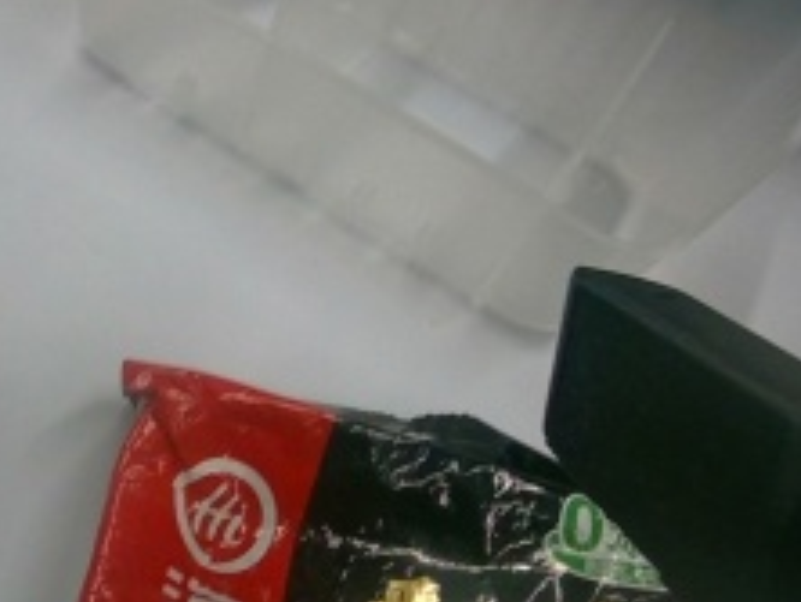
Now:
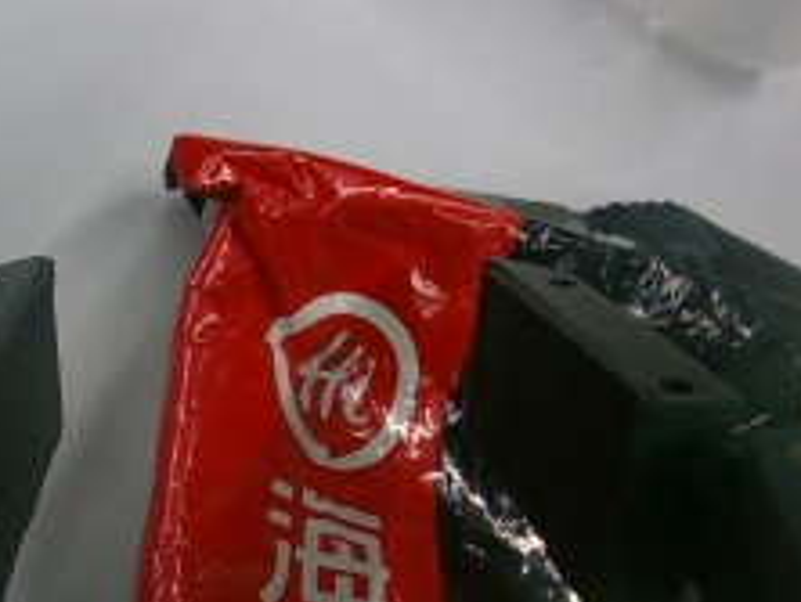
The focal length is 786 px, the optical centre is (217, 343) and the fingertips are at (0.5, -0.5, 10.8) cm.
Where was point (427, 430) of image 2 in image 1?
[281, 552]
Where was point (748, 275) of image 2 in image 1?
[514, 461]
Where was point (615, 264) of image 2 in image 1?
[401, 449]
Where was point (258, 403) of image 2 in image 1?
[163, 520]
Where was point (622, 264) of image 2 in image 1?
[406, 449]
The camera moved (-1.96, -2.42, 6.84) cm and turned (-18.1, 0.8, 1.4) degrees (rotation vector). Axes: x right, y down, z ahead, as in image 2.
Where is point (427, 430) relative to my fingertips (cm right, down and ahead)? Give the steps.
Match in image 1: (281, 552)
Lens distortion: small
Without the rotation = (281, 552) rotated by (18.1, -0.8, -1.4) degrees = (270, 297)
Shift in x = 270 − 427 = -157 px
Pixels from centre = 270 − 217 = 53 px
Depth = (focal length × move right − pixels from centre × move ahead) / shift = (786 × (-1.96) − 53 × 6.84) / (-157) = (-1540.56 − 362.52) / (-157) = -1903.08 / (-157) = 12.1 cm
Right of the camera = (x − centre x) × depth / focal length = (427 − 217) × 12.1 / 786 = 3.2 cm
Down from the camera = (y − centre y) × depth / focal length = (430 − 343) × 12.1 / 786 = 1.3 cm
Offset = (right, down, depth) − fingertips = (3.2, 1.3, 12.1) − (0.5, -0.5, 10.8) = (2.7, 1.8, 1.3) cm
Between the fingers? no
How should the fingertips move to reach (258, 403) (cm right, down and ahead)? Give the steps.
Match in image 1: (163, 520)
Lens distortion: small
Without the rotation = (163, 520) rotated by (18.1, -0.8, -1.4) degrees = (154, 270)
Shift in y = 270 − 403 = -133 px
Pixels from centre = 270 − 343 = -73 px
Depth = (focal length × move down − pixels from centre × move ahead) / shift = (786 × (-2.42) − (-73) × 6.84) / (-133) = (-1902.12 − (-499.32)) / (-133) = -1402.8 / (-133) = 10.5 cm
Right of the camera = (x − centre x) × depth / focal length = (258 − 217) × 10.5 / 786 = 0.5 cm
Down from the camera = (y − centre y) × depth / focal length = (403 − 343) × 10.5 / 786 = 0.8 cm
Offset = (right, down, depth) − fingertips = (0.5, 0.8, 10.5) − (0.5, -0.5, 10.8) = (0.0, 1.3, -0.3) cm
Between the fingers? maybe
